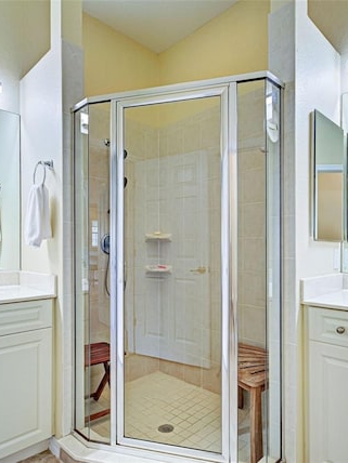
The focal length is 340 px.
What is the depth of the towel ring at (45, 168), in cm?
210.0
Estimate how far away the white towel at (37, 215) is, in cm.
195.5
